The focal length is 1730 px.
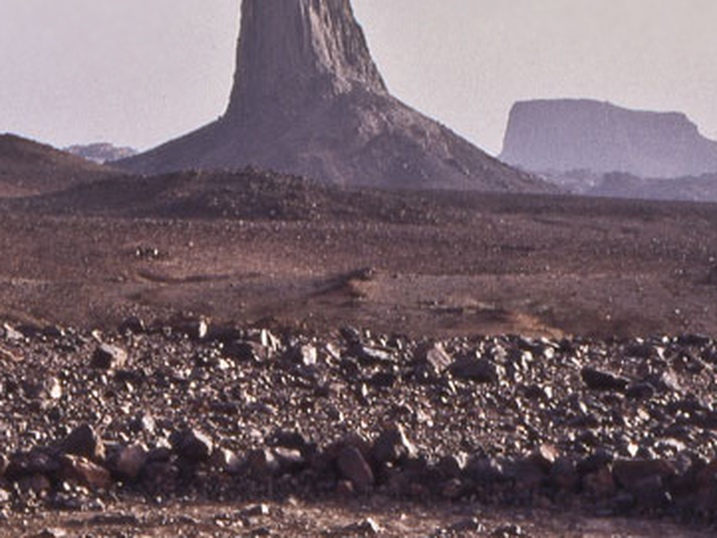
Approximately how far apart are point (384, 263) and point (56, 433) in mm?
22862

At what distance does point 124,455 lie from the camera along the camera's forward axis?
1032cm

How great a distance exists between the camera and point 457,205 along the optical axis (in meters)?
62.6

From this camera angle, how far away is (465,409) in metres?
13.2

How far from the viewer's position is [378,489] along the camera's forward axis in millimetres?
10474

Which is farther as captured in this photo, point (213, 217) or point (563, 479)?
point (213, 217)

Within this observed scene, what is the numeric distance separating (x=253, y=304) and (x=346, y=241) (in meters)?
14.7

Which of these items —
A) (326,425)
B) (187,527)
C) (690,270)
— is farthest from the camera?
(690,270)

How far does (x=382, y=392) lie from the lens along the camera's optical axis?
537 inches

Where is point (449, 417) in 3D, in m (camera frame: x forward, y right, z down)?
(12.90, 0.68, 1.10)

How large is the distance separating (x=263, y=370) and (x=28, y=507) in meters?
4.84

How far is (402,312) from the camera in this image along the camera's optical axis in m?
23.2

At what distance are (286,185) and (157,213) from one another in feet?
21.0

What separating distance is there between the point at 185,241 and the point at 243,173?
20.1 metres

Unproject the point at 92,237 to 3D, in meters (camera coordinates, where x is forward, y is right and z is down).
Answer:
(35.25, -5.42, -0.65)

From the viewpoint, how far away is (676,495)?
1039 centimetres

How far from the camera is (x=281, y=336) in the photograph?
17530 mm

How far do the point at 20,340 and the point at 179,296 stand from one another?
8.35 m

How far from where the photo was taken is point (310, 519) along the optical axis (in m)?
9.83

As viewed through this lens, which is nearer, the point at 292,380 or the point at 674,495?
the point at 674,495

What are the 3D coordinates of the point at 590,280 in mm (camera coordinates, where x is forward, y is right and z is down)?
(27073, 3622, 183)

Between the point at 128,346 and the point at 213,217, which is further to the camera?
the point at 213,217

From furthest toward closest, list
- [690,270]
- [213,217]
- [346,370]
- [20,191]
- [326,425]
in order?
[20,191], [213,217], [690,270], [346,370], [326,425]
